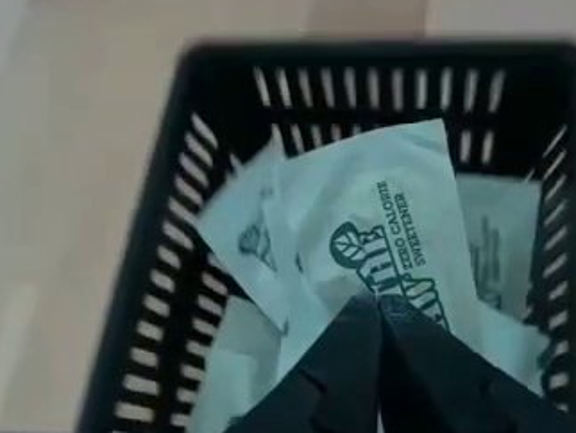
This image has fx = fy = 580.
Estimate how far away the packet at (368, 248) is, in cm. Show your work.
True size ≈ 3.9 cm
Endpoints: (300, 262), (463, 230)
Size in pixels = √((463 - 300)² + (262 - 230)²) = 166 px
Distance = focal length × true size / size in pixels = 580 × 3.9 / 166 = 13.6 cm
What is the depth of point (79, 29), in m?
0.264
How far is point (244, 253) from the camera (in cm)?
15.5
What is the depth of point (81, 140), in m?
0.238
